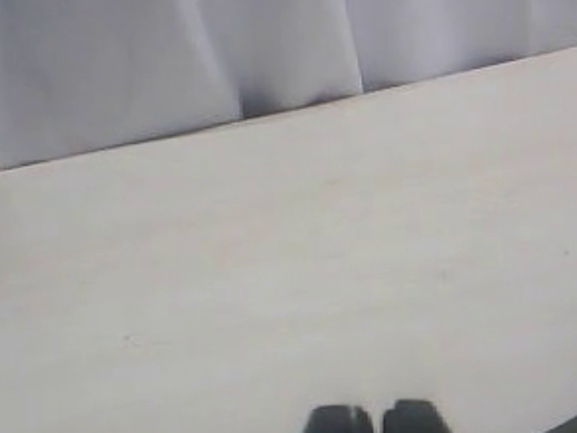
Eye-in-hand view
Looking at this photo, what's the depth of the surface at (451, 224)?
About 0.514 m
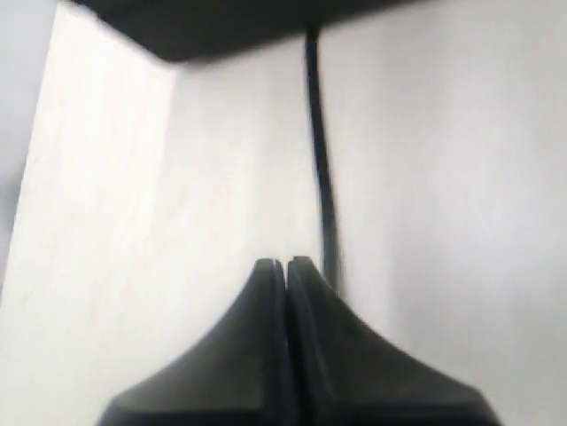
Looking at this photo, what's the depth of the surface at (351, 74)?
About 0.234 m
